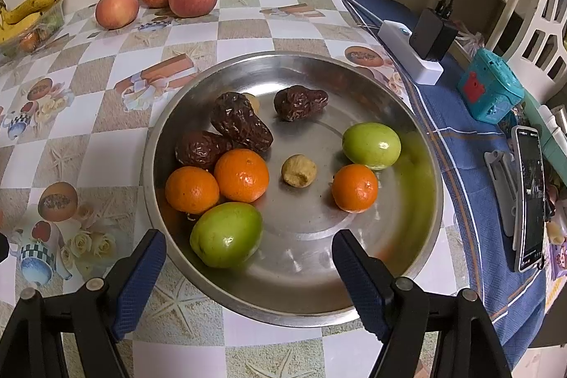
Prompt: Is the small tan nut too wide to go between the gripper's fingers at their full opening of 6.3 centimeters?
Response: no

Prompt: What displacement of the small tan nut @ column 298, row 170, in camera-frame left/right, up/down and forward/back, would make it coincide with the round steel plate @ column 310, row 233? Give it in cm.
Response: 0.9 centimeters to the right / 4.6 centimeters down / 0.3 centimeters back

